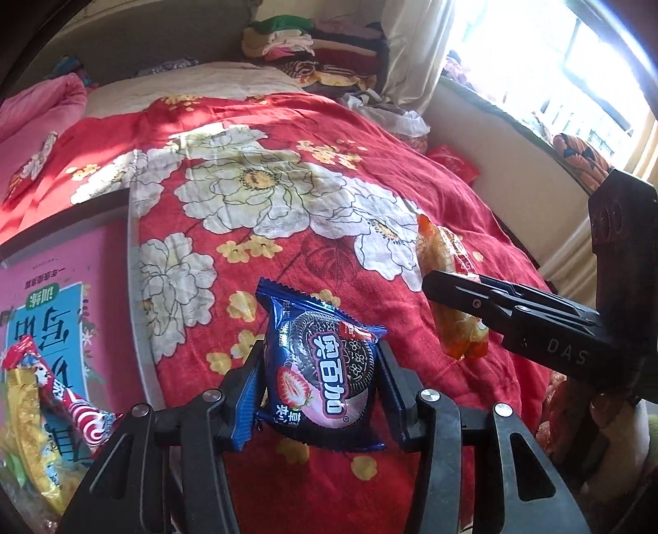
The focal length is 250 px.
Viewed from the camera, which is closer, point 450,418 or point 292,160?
point 450,418

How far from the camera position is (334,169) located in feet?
0.93

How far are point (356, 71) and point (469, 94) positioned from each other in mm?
743

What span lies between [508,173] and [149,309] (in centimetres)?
165.8

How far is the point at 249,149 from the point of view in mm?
287

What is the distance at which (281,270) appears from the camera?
7.21 inches

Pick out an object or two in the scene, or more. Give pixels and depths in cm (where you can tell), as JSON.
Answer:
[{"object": "blue cookie packet", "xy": [325, 370], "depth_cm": 9.8}, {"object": "red floral bedspread", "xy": [267, 197], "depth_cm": 23.6}, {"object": "open box", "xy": [136, 296], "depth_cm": 13.6}, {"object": "window ledge", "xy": [517, 124]}]

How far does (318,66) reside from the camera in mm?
1122

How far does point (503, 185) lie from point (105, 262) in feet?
5.55

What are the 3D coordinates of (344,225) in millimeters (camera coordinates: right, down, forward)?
(18, -49, 218)

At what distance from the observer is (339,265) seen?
19.4 cm

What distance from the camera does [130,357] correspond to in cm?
12.4

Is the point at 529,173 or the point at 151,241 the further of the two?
the point at 529,173

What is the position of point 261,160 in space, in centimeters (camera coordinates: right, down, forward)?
(-7.5, -14.5, 27.3)

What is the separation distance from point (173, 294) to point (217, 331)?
4.6 cm

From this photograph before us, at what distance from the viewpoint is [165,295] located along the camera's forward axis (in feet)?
0.52

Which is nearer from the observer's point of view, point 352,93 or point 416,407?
point 416,407

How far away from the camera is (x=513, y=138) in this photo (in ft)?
3.17
